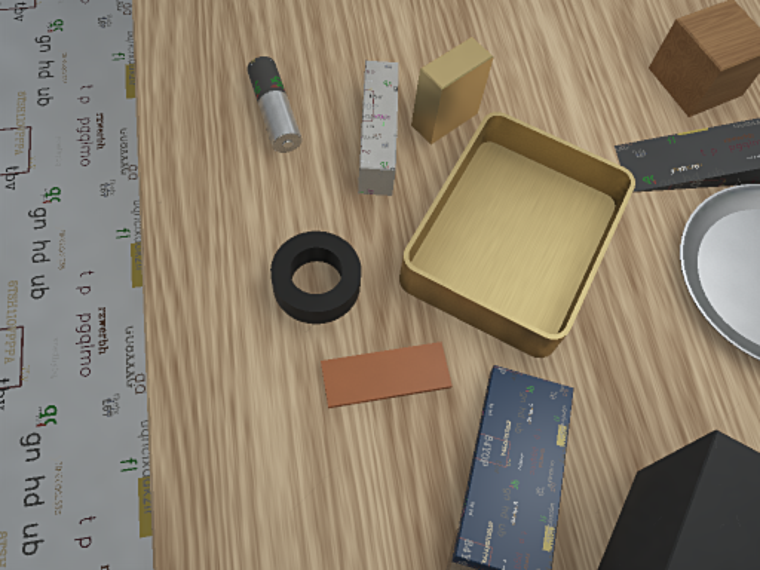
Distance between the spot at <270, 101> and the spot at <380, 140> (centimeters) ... 8
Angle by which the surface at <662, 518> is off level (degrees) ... 90
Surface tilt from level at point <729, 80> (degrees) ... 90
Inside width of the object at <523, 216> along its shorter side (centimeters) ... 10
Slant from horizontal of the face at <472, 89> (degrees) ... 90
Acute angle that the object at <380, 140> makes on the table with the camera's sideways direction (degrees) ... 88
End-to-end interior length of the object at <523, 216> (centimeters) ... 13
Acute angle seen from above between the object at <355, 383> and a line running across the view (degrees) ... 11
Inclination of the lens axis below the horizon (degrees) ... 64
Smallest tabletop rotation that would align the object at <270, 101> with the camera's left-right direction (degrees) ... 71
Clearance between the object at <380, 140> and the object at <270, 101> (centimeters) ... 4
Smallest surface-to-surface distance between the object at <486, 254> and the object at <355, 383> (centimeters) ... 2
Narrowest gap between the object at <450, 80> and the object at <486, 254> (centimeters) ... 2
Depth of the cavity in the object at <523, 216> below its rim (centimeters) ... 3
